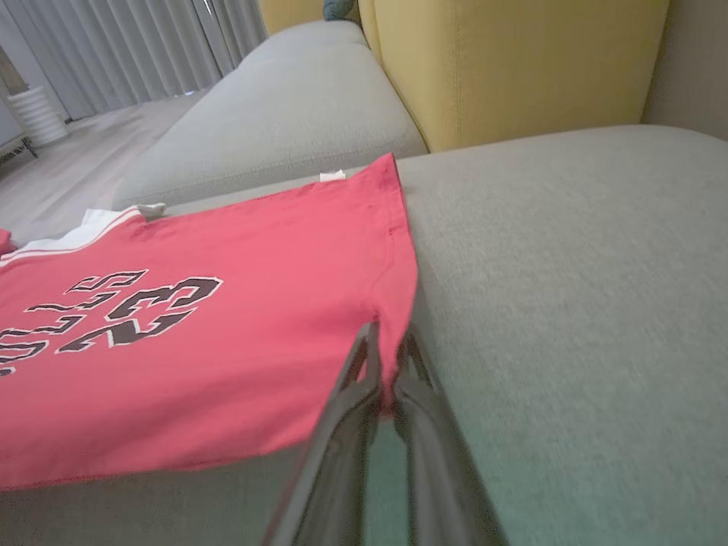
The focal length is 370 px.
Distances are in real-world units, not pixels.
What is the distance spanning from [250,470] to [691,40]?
26.38 inches

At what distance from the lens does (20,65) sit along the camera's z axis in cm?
305.1

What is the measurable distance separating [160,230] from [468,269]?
28.1 centimetres

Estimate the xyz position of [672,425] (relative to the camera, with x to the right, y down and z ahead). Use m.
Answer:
(0.139, 0.068, 0.154)

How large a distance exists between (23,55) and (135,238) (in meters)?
4.10

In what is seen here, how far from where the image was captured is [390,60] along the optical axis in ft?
3.29

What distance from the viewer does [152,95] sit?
11.570 feet

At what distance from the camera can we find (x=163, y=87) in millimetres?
3487

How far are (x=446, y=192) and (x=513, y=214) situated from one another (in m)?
0.07

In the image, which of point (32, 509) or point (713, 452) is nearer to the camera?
point (713, 452)

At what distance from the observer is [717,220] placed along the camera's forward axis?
0.824 feet

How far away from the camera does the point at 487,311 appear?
219mm

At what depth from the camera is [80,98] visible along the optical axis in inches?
138.20

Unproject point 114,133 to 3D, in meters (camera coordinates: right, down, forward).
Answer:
(-1.733, -0.966, 2.732)

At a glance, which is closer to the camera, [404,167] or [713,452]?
[713,452]

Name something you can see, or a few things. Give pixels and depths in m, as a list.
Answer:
- jersey [322, 268]: 0.246 m

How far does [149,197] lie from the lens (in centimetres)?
63.7

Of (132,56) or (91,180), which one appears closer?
(91,180)
